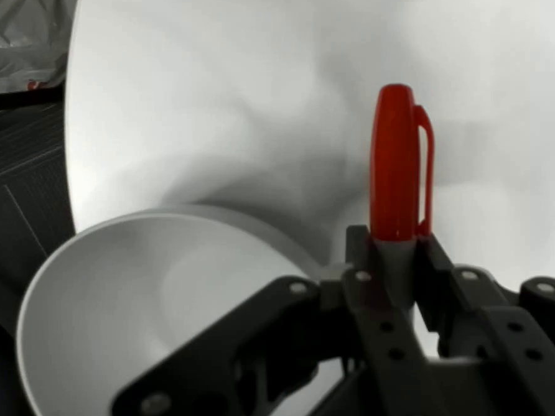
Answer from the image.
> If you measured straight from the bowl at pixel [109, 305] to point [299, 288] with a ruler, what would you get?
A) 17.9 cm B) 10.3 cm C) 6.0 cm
A
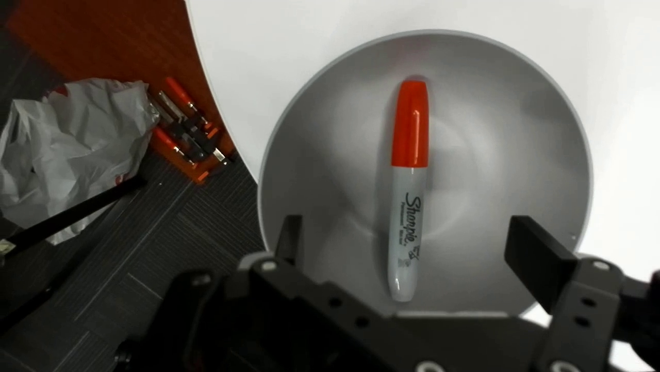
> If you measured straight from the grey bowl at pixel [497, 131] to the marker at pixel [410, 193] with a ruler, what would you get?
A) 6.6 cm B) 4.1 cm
A
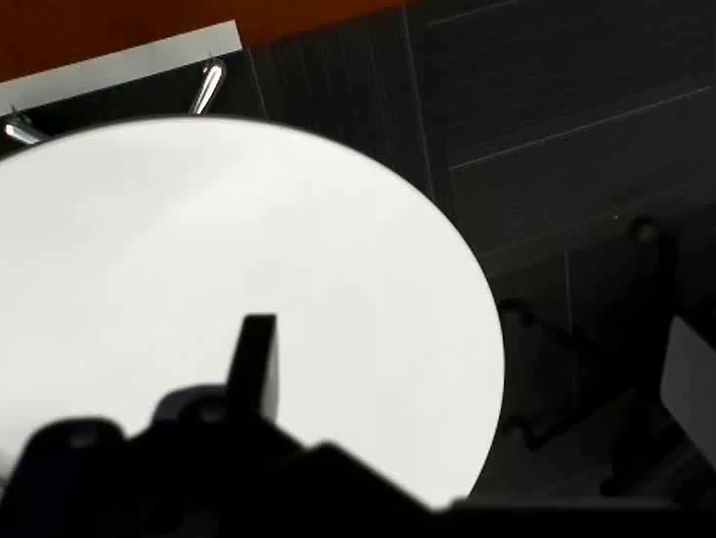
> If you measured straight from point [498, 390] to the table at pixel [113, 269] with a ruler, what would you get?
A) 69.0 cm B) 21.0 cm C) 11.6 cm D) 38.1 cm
D
